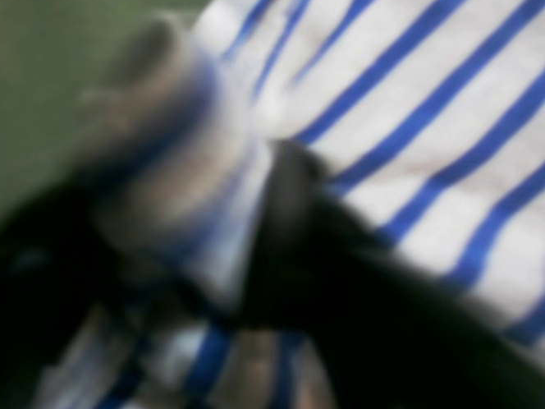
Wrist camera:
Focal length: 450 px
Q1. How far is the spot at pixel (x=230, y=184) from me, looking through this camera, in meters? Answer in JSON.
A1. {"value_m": 0.10}

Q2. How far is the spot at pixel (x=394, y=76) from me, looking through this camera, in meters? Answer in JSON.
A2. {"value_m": 0.13}

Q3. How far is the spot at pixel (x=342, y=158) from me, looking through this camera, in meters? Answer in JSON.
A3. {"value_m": 0.12}

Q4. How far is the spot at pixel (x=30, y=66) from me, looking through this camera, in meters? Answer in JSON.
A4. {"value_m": 0.11}

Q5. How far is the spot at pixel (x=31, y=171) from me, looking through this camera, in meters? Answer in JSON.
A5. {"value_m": 0.11}

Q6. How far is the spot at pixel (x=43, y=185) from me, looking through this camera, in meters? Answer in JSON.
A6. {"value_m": 0.11}

